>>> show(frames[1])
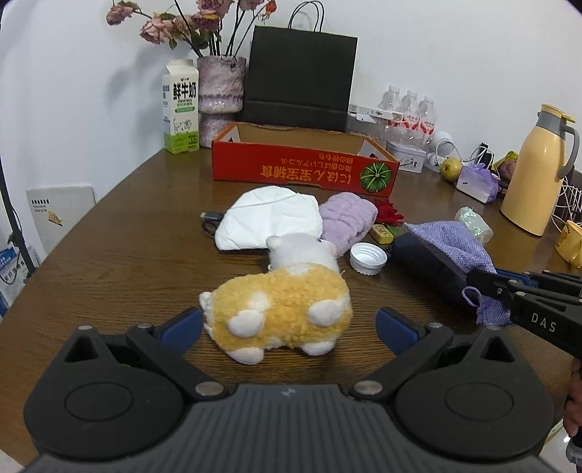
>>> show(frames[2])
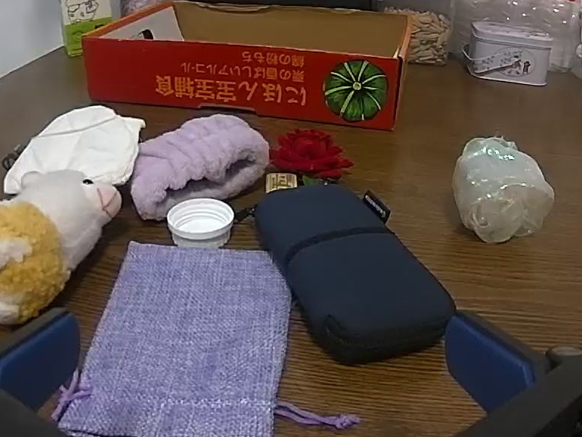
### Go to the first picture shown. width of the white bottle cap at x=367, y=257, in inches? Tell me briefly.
Something like 1.5 in.

